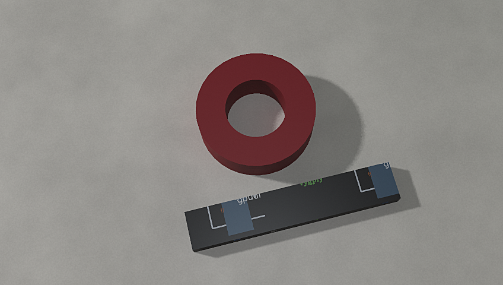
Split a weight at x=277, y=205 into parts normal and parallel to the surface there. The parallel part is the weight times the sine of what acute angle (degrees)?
0 deg
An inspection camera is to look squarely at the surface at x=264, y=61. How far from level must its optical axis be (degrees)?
90 deg
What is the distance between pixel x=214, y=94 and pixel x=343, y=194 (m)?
0.085 metres
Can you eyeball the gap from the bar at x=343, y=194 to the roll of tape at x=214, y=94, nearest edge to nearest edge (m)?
0.011 metres
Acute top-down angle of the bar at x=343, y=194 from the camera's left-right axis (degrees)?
14 deg
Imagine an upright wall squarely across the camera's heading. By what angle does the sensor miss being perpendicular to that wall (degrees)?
18 deg
